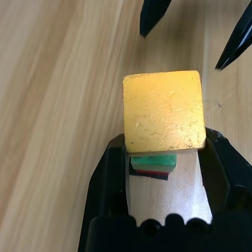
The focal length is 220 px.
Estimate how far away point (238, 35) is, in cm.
16.3
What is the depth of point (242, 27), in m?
0.16
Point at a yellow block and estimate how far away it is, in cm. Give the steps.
Pixel: (163, 111)
Edges: (124, 115), (203, 108)
Size in pixels = sqrt((203 - 124)**2 + (115 - 108)**2) = 79 px
True size ~ 4.0 cm
Distance from the camera = focal length * true size / size in pixels = 220 * 4.0 / 79 = 11.1 cm
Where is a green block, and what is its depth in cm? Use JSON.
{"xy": [153, 162], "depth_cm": 19.7}
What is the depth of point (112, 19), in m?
0.36
